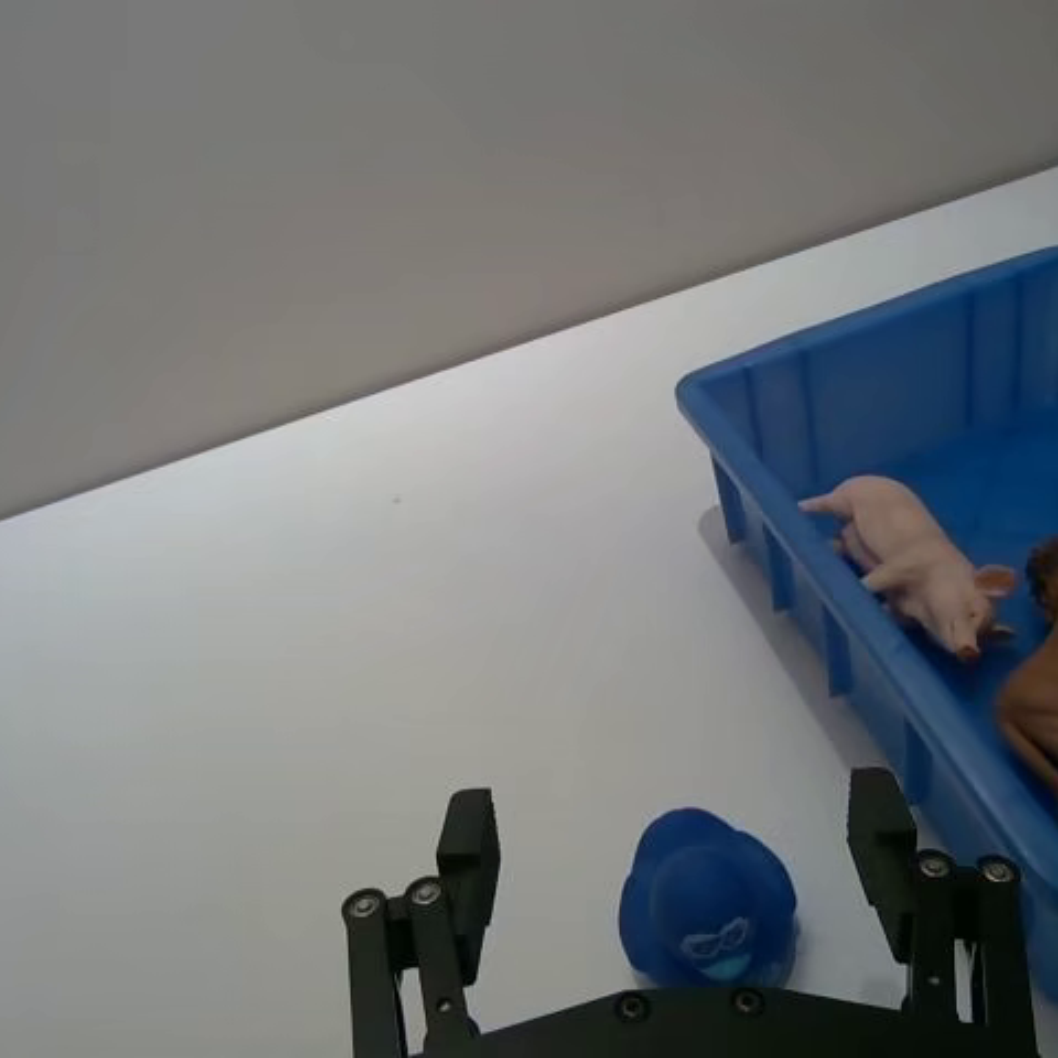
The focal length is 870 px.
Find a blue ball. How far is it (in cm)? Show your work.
Pixel: (708, 895)
Endpoints: (622, 897), (794, 897)
Size in pixels = 794 - 622 = 172 px
Physical size ≈ 4.3 cm
Depth = focal length * physical size / size in pixels = 870 * 4.3 / 172 = 21.8 cm
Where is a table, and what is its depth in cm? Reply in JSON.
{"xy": [250, 640], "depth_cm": 36.1}
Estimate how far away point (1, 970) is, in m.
0.27
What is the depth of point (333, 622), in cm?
36.0
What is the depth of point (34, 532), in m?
0.47
